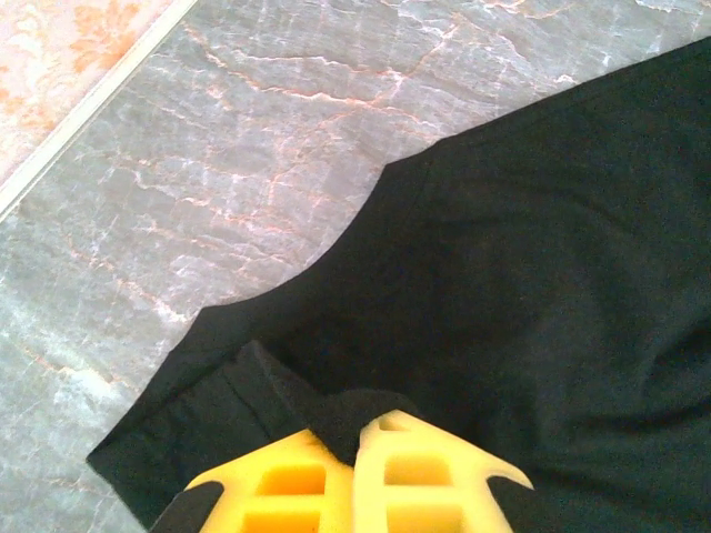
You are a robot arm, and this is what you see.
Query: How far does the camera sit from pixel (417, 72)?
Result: It's about 9.6 in away.
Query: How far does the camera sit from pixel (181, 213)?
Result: It's about 9.6 in away.
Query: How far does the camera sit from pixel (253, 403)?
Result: It's about 8.9 in away.
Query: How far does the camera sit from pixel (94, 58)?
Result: It's about 10.4 in away.
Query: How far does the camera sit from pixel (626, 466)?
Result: It's about 8.4 in away.
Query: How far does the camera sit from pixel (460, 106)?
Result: It's about 9.5 in away.
